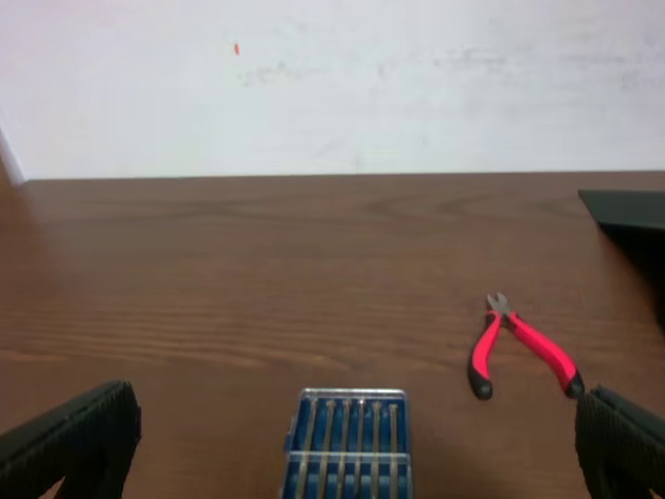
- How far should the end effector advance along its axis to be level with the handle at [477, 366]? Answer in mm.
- 168 mm
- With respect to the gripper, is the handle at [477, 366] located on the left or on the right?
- Right
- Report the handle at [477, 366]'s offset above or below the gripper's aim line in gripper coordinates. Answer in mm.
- Down 132 mm
